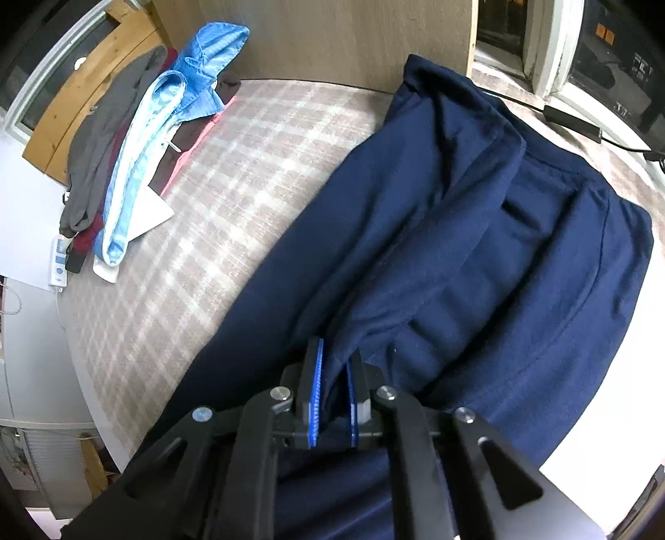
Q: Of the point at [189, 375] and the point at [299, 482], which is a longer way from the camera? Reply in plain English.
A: The point at [189, 375].
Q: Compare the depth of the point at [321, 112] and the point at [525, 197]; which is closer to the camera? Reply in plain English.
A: the point at [525, 197]
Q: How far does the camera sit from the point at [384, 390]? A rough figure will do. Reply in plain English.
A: About 8 cm.
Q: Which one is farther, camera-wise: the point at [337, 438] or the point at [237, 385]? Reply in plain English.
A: It would be the point at [237, 385].
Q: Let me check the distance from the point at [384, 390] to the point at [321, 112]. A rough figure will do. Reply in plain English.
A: 26 cm
